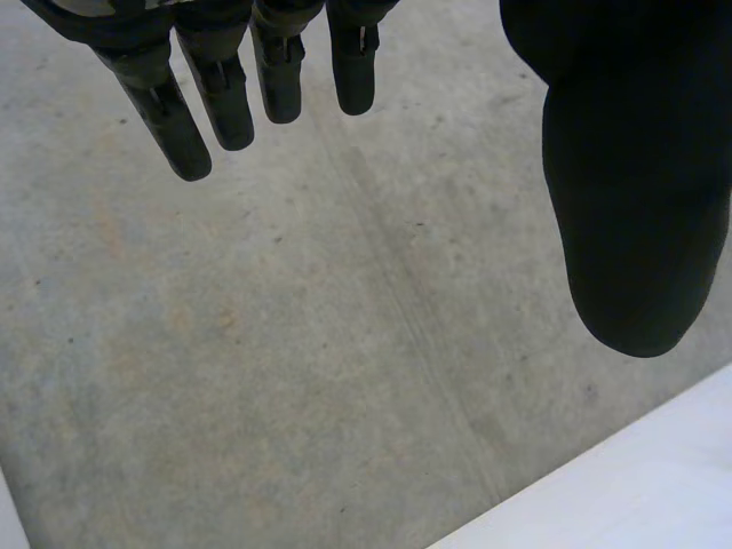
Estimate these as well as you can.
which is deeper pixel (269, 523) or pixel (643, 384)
pixel (643, 384)
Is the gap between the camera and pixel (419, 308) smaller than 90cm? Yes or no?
yes
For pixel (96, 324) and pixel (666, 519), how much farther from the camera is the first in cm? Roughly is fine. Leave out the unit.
15
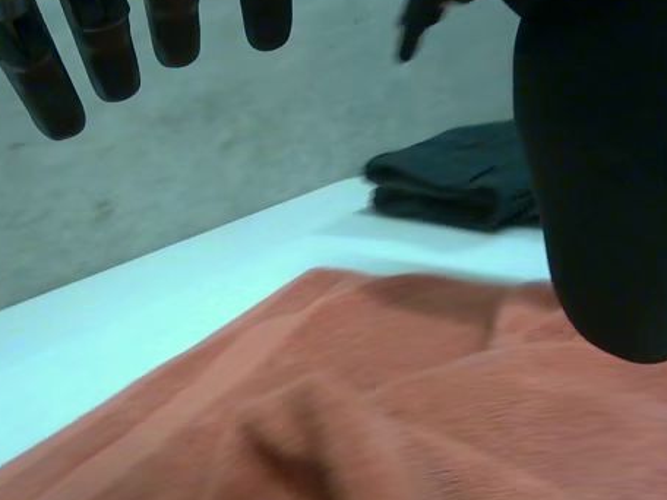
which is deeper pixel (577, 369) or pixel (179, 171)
pixel (179, 171)
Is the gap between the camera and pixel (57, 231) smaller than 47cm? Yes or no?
no
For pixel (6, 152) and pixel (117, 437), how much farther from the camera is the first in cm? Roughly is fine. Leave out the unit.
28
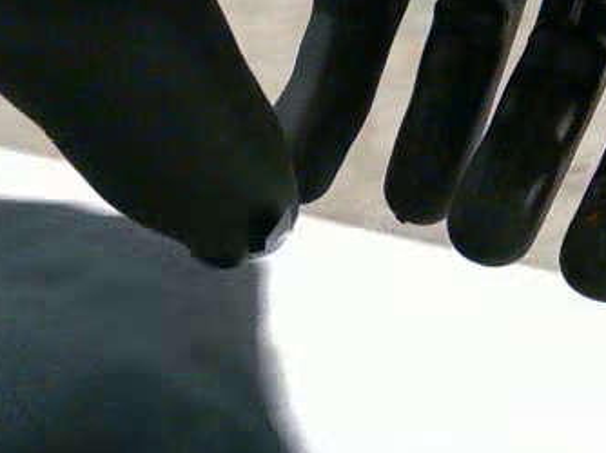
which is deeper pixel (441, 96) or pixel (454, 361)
pixel (454, 361)
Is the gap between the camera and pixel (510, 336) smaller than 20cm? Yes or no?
no
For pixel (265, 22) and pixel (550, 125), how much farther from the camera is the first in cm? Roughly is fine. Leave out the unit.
48
